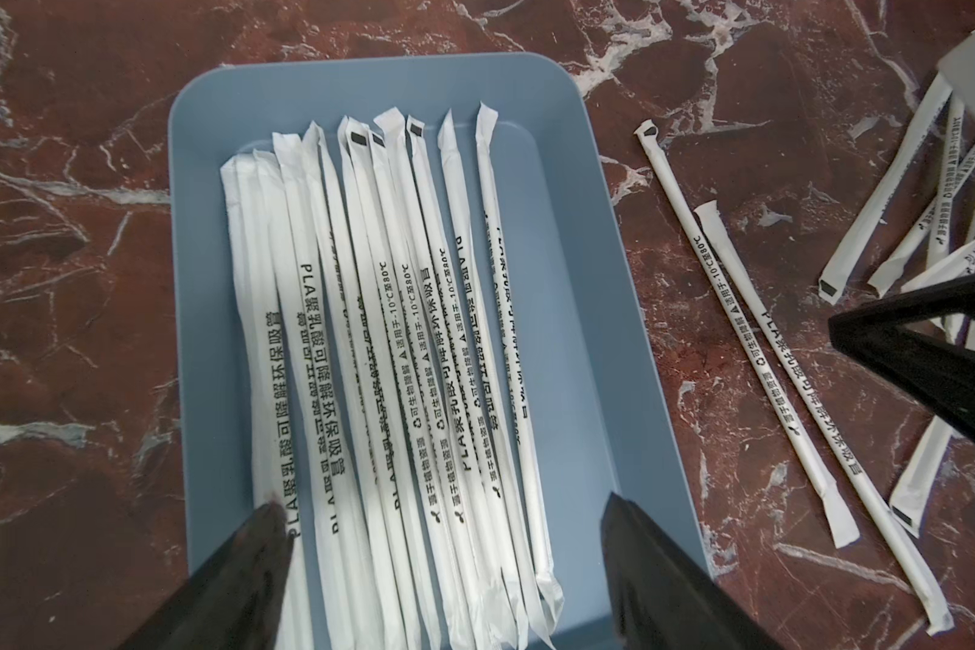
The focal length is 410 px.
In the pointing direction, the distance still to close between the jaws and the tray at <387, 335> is 9.9 cm.
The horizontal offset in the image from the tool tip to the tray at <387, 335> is 2.7 cm left.
